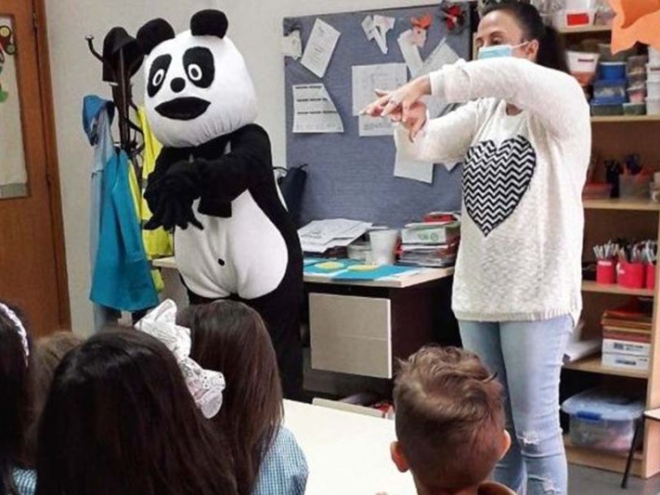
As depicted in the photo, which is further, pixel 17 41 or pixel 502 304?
pixel 17 41

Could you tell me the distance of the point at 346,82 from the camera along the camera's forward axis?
3843 mm

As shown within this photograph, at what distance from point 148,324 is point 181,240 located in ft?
5.21

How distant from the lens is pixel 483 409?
1.39 meters

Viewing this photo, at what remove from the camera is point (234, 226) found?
292 cm

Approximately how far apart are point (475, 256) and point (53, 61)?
131 inches

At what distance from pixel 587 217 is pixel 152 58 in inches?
65.9

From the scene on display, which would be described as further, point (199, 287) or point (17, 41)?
point (17, 41)

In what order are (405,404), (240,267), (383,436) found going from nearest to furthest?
(405,404)
(383,436)
(240,267)

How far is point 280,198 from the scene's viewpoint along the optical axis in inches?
121

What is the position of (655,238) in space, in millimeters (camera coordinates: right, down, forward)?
(1153, -33, 3281)

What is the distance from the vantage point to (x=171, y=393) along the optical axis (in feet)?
4.02

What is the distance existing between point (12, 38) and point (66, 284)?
1276 mm

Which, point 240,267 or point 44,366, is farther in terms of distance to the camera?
point 240,267

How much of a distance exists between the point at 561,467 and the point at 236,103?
1510 millimetres

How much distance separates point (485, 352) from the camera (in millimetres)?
2147

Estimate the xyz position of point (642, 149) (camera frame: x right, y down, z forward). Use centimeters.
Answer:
(112, -35, 331)

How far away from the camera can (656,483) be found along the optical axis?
3.10 metres

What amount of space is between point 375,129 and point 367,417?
1.95m

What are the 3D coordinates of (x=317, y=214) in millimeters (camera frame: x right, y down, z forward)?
(-56, -139, 3990)

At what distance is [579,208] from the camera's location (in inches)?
83.0

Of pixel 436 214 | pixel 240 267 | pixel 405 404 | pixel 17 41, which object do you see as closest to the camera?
pixel 405 404

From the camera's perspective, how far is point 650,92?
303 centimetres
